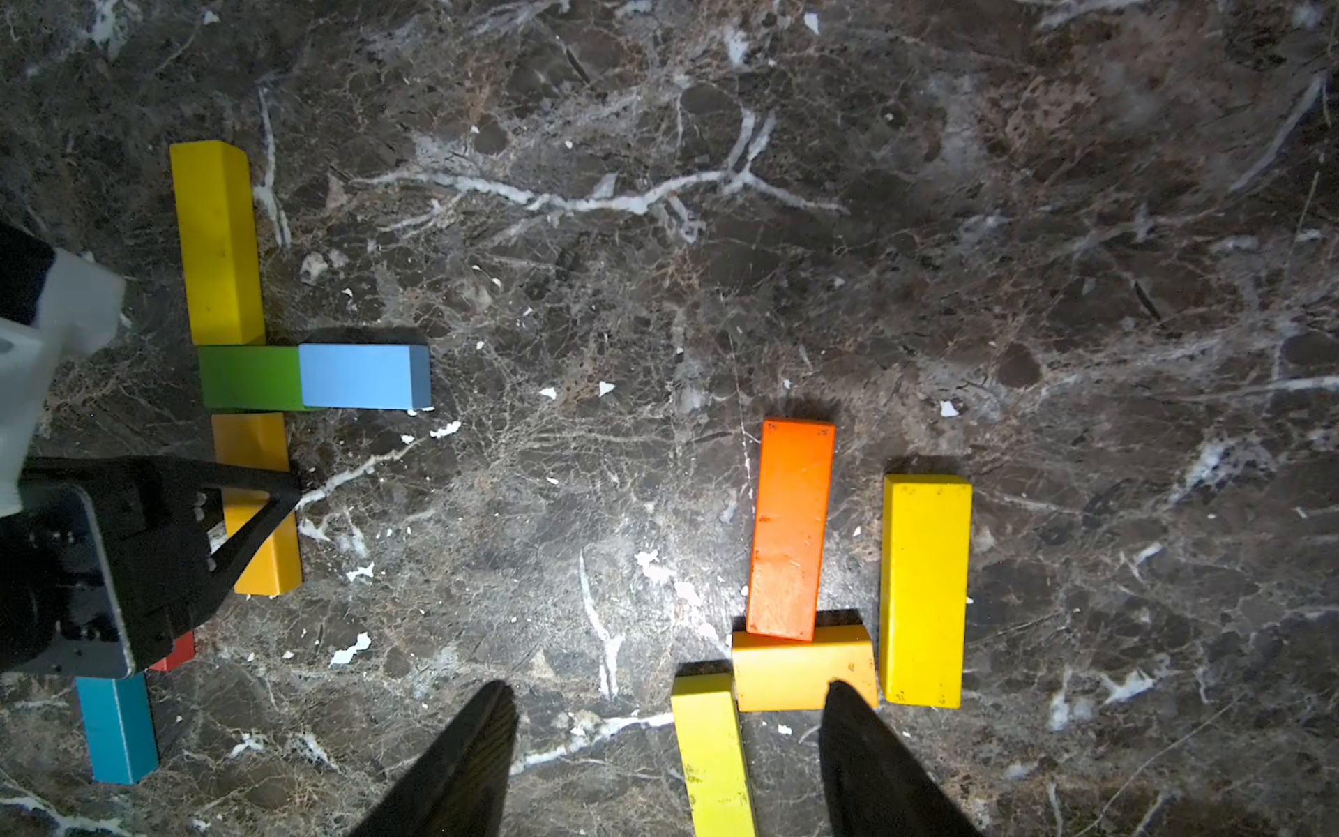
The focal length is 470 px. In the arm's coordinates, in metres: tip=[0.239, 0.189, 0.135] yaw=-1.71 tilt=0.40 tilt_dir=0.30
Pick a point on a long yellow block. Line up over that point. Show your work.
Long yellow block: pixel (783, 669)
Going straight down, the gripper lands at: (715, 515)
Error right in the image ≈ 0.033 m
Error up in the image ≈ -0.060 m
Image right, in the arm's axes = (cos(yaw), sin(yaw)) = (cos(-1.71), sin(-1.71)) = (-0.139, -0.990)
Image up, in the arm's axes = (-sin(yaw), cos(yaw)) = (0.990, -0.139)
Move = error right × image right + error up × image up = 0.033 × (-0.139, -0.990) + (-0.060) × (0.990, -0.139) = (-0.064, -0.024) m
Target = tip + move = (0.239, 0.189) + (-0.064, -0.024) = (0.175, 0.165) m
Distance to move = √((-0.064)² + (-0.024)²) = 0.068 m
Lined up to begin with (within 0.02 m)? 0.068 ≥ 0.02, so no
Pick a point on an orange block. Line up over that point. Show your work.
Orange block: pixel (788, 527)
Going straight down, the gripper lands at: (715, 515)
Error right in the image ≈ 0.032 m
Error up in the image ≈ 0.000 m
Image right, in the arm's axes = (cos(yaw), sin(yaw)) = (cos(-1.71), sin(-1.71)) = (-0.139, -0.990)
Image up, in the arm's axes = (-sin(yaw), cos(yaw)) = (0.990, -0.139)
Move = error right × image right + error up × image up = 0.032 × (-0.139, -0.990) + 0.000 × (0.990, -0.139) = (-0.004, -0.032) m
Target = tip + move = (0.239, 0.189) + (-0.004, -0.032) = (0.235, 0.157) m
Distance to move = √((-0.004)² + (-0.032)²) = 0.032 m
Lined up to begin with (within 0.02 m)? 0.032 ≥ 0.02, so no
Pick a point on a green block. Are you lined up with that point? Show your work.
Green block: pixel (248, 376)
Going straight down, the gripper lands at: (715, 515)
Error right in the image ≈ -0.232 m
Error up in the image ≈ 0.058 m
Image right, in the arm's axes = (cos(yaw), sin(yaw)) = (cos(-1.71), sin(-1.71)) = (-0.139, -0.990)
Image up, in the arm's axes = (-sin(yaw), cos(yaw)) = (0.990, -0.139)
Move = error right × image right + error up × image up = -0.232 × (-0.139, -0.990) + 0.058 × (0.990, -0.139) = (0.090, 0.222) m
Target = tip + move = (0.239, 0.189) + (0.090, 0.222) = (0.329, 0.411) m
Distance to move = √(0.090² + 0.222²) = 0.240 m
Lined up (within 0.02 m)? 0.240 ≥ 0.02, so no
